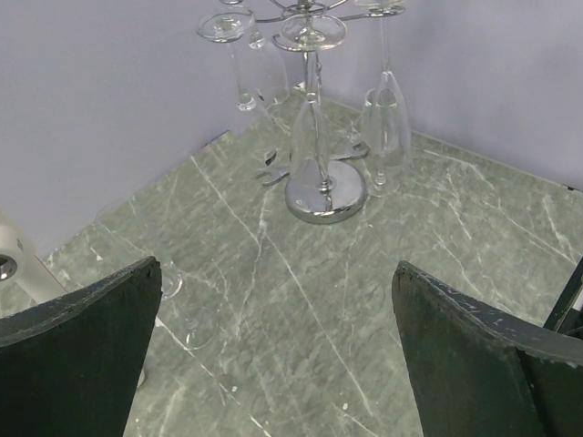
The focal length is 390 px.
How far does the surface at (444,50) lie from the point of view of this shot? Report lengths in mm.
The depth is 710mm.
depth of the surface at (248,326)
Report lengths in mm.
562mm, roughly.
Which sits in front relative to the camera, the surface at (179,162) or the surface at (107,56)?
The surface at (107,56) is nearer.
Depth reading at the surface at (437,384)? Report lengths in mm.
Roughly 103mm from the viewpoint.
